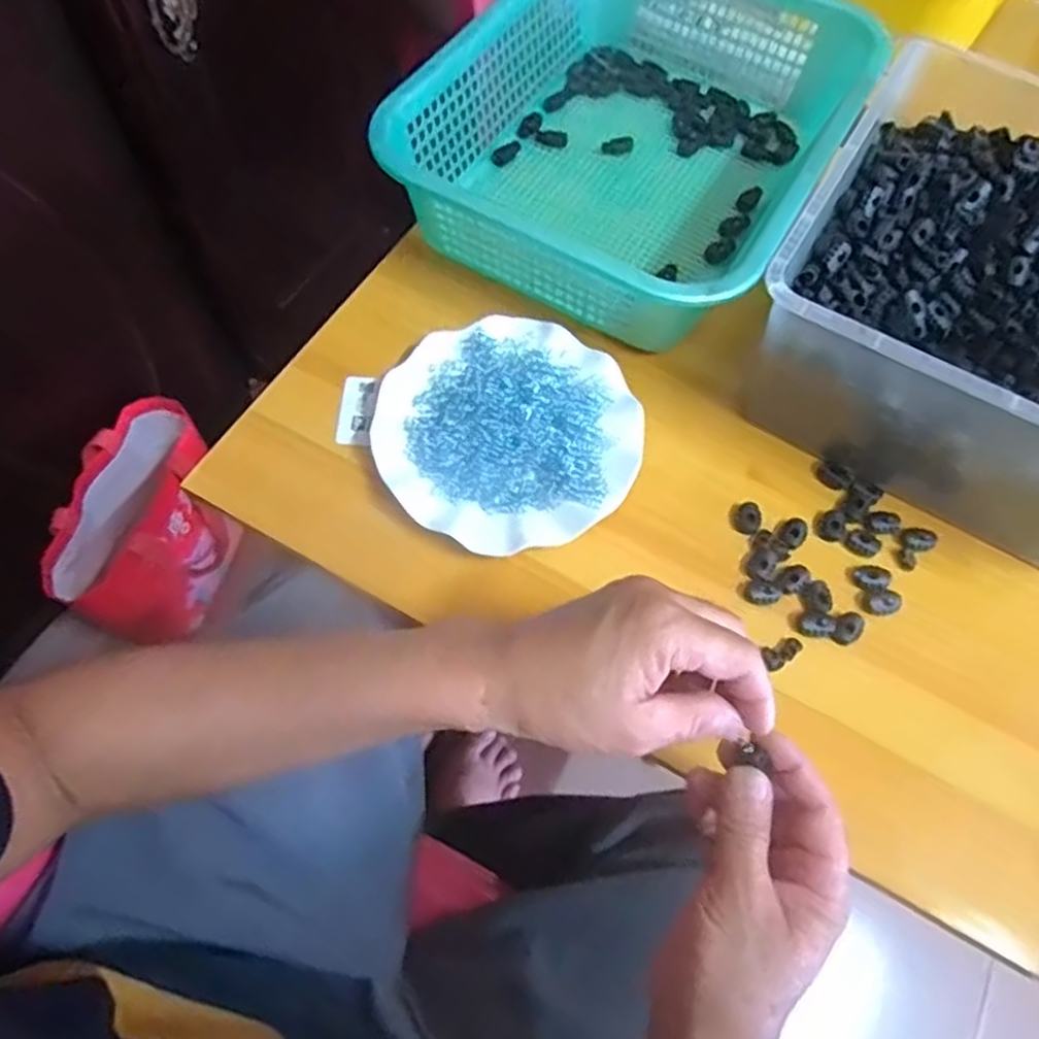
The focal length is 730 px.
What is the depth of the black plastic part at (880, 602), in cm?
48.5
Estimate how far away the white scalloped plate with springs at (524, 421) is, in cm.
51.9
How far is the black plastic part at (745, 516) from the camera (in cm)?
51.0
